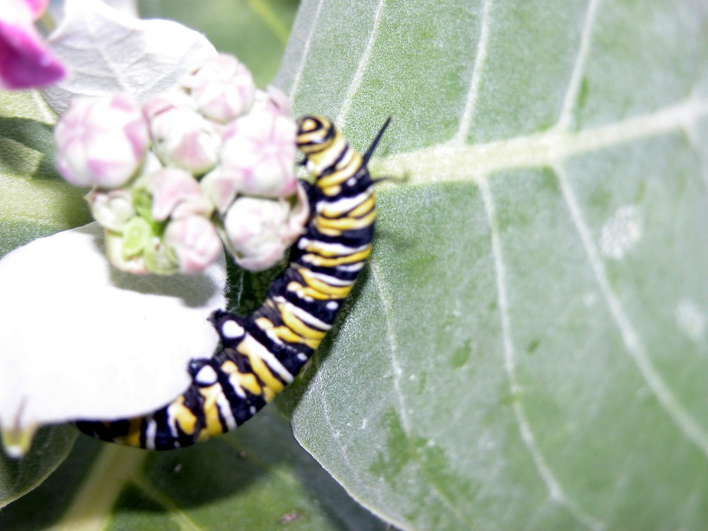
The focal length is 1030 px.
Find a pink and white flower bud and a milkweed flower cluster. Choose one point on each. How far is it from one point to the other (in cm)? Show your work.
Pink and white flower bud: pixel (100, 142), depth ~ 10.2 cm
Milkweed flower cluster: pixel (188, 171), depth ~ 10.8 cm
Gap across the image ~ 0.8 cm
Depth gap = 10.8 - 10.2 = 0.6 cm
Total distance = sqrt(gap across the image**2 + depth gap**2) = sqrt(0.8**2 + 0.6**2) = 1.0 cm
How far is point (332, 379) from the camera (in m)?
0.138
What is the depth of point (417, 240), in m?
0.127
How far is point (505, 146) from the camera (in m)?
0.120
